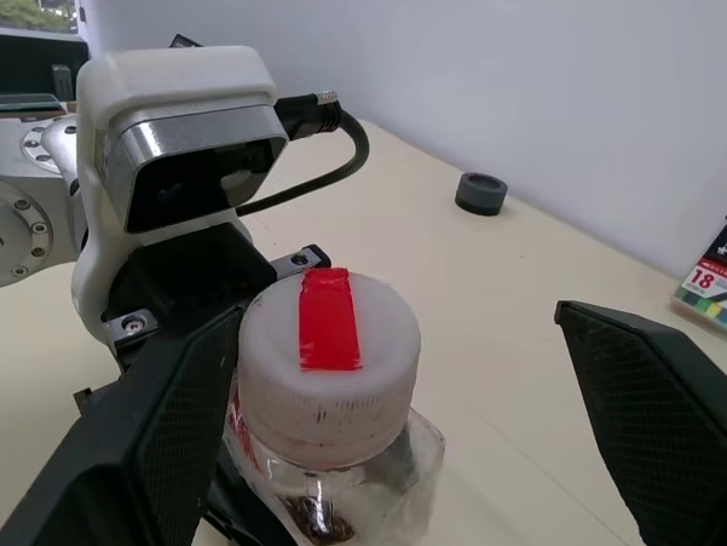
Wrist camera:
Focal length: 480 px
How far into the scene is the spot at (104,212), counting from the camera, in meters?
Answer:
0.138 metres
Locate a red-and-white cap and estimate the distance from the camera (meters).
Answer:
(327,358), 0.099 metres
